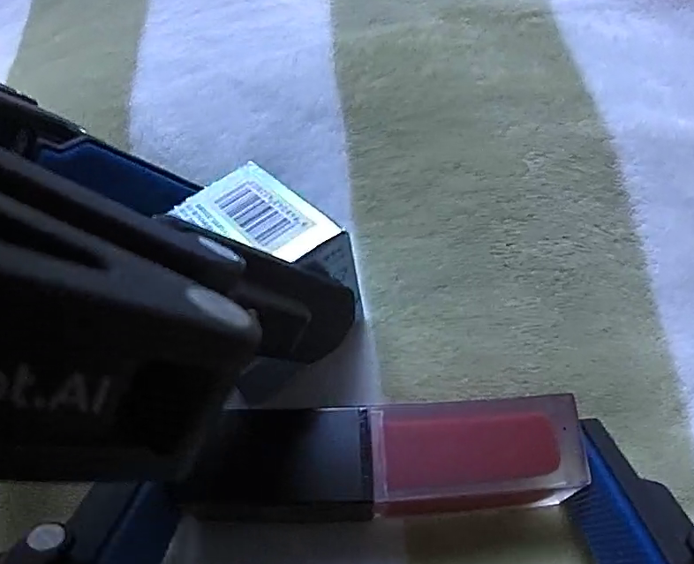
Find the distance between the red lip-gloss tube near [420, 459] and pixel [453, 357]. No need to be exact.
3cm

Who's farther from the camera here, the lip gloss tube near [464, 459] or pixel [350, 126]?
pixel [350, 126]

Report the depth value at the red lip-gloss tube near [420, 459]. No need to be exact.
10cm

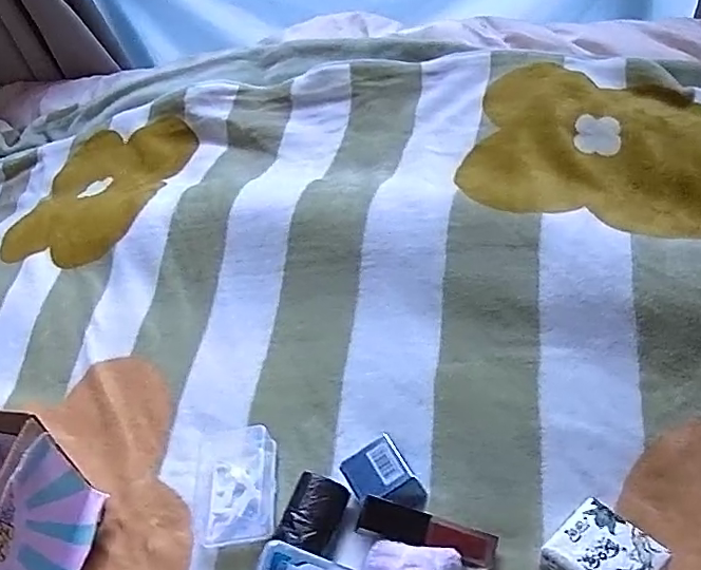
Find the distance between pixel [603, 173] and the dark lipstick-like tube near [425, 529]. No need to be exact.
34cm

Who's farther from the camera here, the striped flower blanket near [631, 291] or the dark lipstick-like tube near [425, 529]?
the striped flower blanket

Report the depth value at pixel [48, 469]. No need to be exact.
40cm

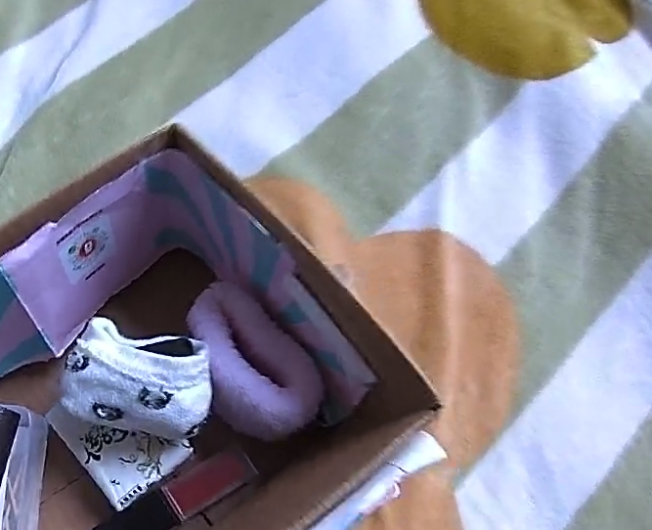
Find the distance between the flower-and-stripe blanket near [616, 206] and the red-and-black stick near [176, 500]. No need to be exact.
33cm

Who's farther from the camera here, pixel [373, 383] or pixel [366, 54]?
pixel [366, 54]

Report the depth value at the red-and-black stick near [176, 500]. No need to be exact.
26cm

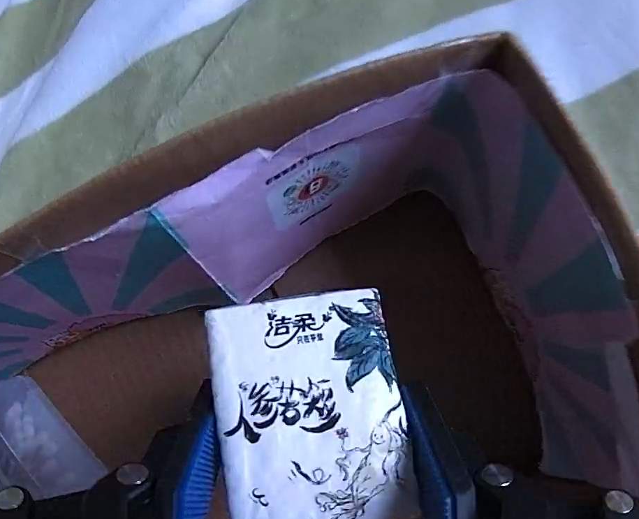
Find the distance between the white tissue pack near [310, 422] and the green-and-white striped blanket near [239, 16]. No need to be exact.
20cm

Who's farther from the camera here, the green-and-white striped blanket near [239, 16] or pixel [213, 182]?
the green-and-white striped blanket near [239, 16]

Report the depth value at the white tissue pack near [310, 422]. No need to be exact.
10cm

